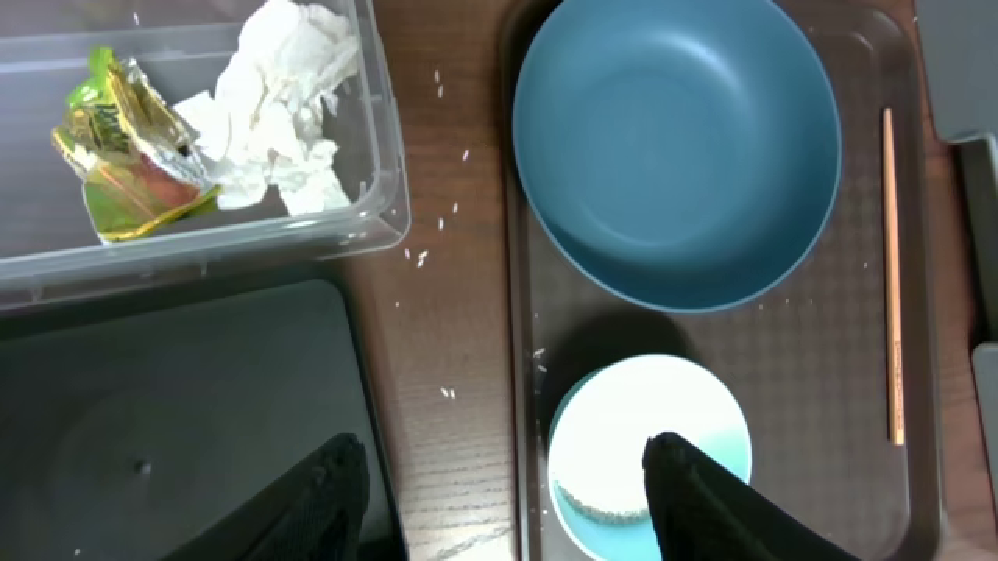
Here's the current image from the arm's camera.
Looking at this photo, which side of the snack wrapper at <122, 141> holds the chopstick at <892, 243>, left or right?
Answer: right
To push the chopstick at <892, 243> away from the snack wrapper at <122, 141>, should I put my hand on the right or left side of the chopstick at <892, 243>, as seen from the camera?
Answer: left
